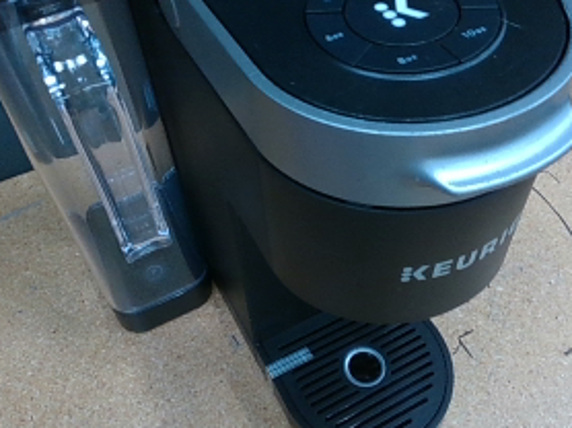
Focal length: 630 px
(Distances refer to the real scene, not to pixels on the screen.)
Can you measure pixel 303,122 to pixel 5,145? Reply in plain English. The straight-line distance between pixel 303,122 and pixel 5,145 is 0.466 meters.
Judging by depth only, is pixel 398,274 nearer to the viewer than pixel 463,326? yes
What's the straight distance from pixel 145,418 over to pixel 463,326? Reply in plain English. The distance separating pixel 145,418 and pixel 463,326 is roughly 0.242 meters.
Which is nearer in depth, pixel 145,418 or pixel 303,122? Reply in plain English. Looking at pixel 145,418 and pixel 303,122, the camera sits closer to pixel 303,122.
What's the z-distance of pixel 5,145 from the camera? Reply in plain English. Pixel 5,145 appears at a camera distance of 0.575 meters.
